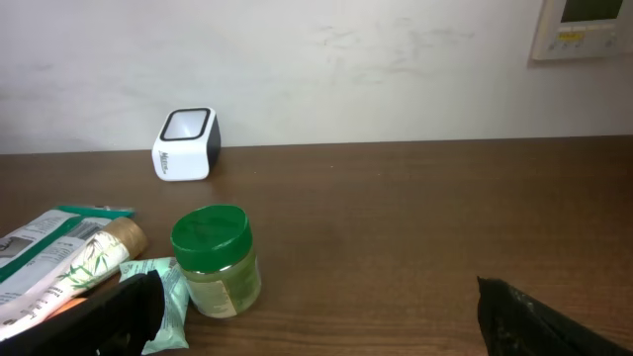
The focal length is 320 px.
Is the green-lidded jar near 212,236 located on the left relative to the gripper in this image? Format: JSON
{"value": true}
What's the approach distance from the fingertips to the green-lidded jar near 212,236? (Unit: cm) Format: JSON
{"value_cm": 14.9}
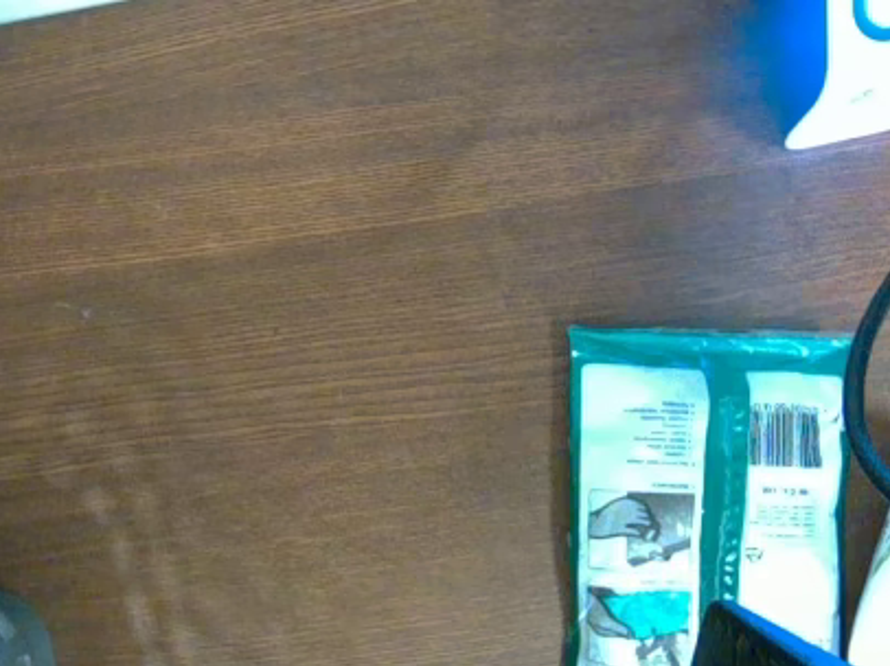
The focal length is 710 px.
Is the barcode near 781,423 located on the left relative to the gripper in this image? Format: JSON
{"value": false}
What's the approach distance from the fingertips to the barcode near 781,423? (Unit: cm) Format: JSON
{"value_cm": 23.4}
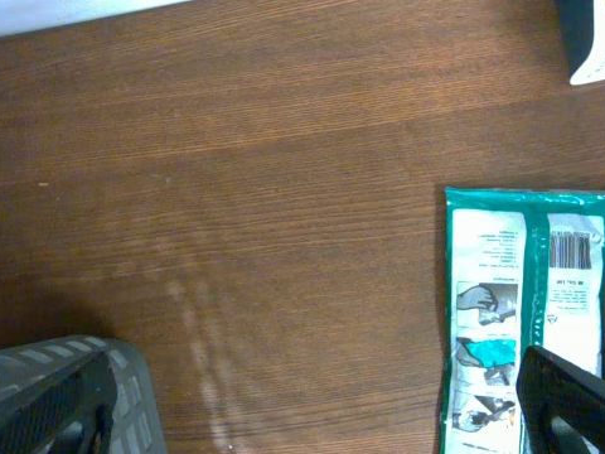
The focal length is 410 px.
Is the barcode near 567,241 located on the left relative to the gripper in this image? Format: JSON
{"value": false}
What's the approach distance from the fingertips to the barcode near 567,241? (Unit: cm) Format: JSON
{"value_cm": 23.4}
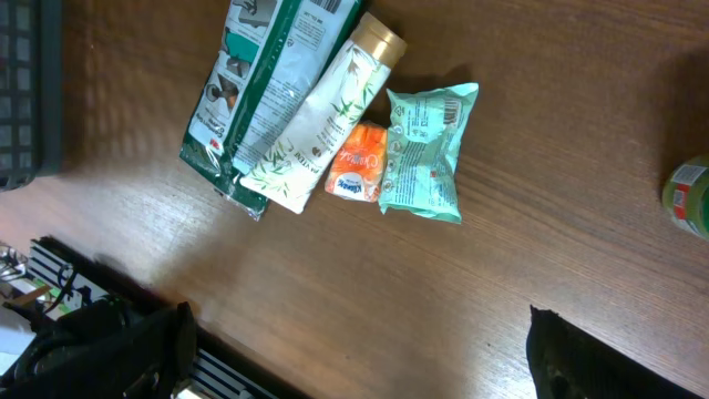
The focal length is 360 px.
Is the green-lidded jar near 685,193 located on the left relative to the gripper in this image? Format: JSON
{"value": false}
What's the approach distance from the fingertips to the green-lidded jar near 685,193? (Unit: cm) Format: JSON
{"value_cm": 17.0}
